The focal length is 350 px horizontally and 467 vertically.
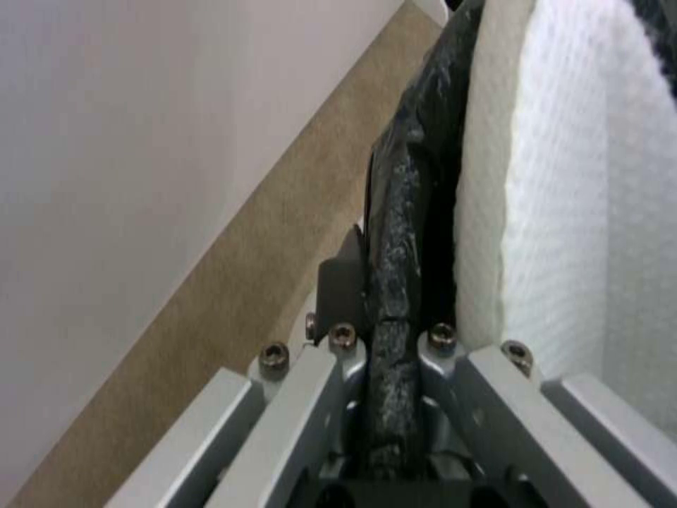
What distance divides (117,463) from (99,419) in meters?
0.054

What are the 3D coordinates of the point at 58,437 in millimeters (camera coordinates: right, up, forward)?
(-359, -178, 445)

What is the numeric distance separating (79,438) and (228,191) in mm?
319

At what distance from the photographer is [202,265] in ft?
1.806

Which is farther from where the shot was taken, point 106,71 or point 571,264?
point 106,71

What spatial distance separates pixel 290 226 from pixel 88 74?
0.366 meters

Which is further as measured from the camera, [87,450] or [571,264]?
[87,450]

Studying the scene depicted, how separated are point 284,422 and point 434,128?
0.321 feet

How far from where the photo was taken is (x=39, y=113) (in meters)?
0.285

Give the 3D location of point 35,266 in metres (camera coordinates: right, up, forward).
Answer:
(-0.294, -0.009, 0.336)

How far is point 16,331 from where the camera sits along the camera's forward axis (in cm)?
34.8

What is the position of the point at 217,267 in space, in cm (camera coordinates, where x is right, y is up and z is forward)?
(-19.2, -1.6, 55.7)

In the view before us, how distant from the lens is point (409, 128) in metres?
0.130

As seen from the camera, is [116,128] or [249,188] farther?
[249,188]

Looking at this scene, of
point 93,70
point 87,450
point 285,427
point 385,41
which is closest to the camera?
point 285,427

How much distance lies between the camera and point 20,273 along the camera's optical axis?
1.071ft

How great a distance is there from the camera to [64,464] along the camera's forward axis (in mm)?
436

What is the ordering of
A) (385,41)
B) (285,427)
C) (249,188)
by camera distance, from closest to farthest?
1. (285,427)
2. (249,188)
3. (385,41)

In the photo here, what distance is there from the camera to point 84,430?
45.2 cm

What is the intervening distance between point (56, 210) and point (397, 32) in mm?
925

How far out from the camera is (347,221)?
0.682 meters

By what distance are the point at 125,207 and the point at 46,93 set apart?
0.126m

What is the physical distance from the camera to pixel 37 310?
1.169ft
